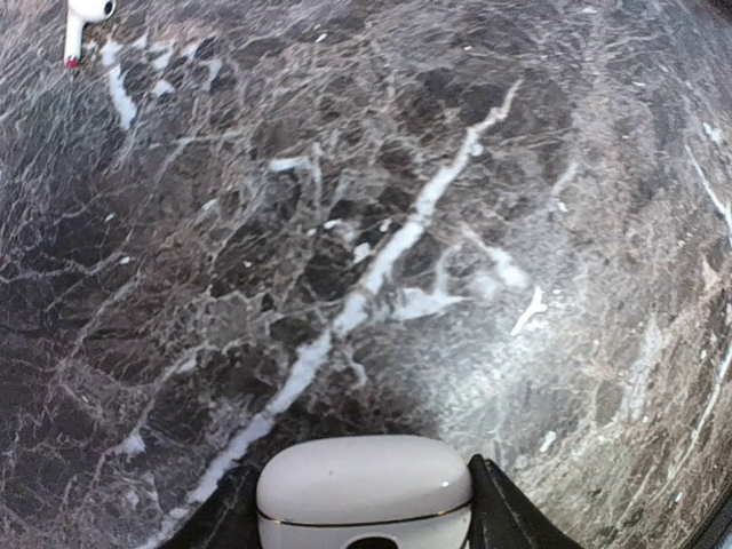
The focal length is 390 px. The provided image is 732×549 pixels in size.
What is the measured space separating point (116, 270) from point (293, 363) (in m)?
0.058

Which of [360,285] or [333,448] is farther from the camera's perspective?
[360,285]

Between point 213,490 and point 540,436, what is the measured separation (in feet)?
0.345

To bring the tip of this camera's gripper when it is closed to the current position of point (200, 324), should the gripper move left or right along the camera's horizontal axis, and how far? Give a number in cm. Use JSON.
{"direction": "left", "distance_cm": 4.5}

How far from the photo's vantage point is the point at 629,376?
12.0cm

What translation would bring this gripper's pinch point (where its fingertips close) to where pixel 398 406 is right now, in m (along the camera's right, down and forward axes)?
(0.010, -0.017, 0.015)

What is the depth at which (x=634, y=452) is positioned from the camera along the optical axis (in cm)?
11.9

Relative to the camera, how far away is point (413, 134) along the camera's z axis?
0.112 meters

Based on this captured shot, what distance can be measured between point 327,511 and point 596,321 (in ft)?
0.347

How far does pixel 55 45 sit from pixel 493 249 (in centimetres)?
17.2

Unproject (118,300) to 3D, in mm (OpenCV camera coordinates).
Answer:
(-68, 7, 99)

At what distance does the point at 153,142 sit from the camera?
10.2 cm

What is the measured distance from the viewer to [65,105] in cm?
9.8

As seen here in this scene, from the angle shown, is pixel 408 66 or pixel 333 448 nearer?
pixel 333 448

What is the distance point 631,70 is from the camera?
129 millimetres

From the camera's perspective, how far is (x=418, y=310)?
0.361 feet

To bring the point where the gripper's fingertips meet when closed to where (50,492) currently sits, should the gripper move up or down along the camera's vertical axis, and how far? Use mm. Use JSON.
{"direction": "down", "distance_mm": 19}

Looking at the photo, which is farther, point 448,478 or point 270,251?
point 270,251

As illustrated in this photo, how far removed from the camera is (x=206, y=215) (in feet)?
0.339

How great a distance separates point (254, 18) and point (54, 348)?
0.404 ft

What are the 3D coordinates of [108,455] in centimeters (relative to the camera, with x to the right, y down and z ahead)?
(-7.6, 5.5, 9.5)

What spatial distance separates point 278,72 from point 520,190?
85 millimetres

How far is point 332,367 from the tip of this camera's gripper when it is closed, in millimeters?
33

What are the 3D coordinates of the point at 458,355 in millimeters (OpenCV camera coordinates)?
(30, 23, 111)

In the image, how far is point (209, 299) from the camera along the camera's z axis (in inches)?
4.03
